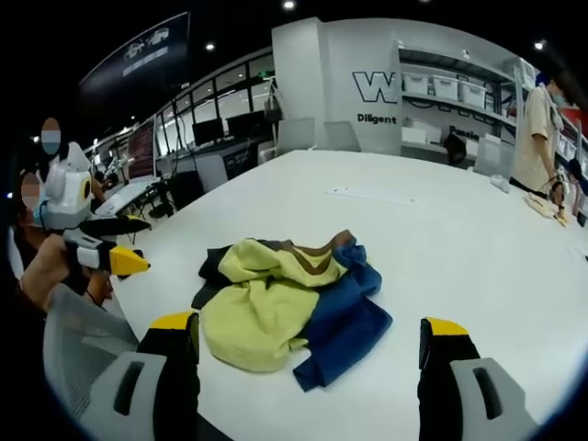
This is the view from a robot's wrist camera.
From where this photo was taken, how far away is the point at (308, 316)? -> about 0.212 m
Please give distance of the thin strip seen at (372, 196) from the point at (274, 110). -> about 2.350 m
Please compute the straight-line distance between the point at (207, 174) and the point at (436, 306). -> about 2.483 m
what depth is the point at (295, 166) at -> about 0.833 m
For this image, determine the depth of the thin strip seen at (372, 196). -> about 0.519 m
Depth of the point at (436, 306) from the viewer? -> about 0.214 m
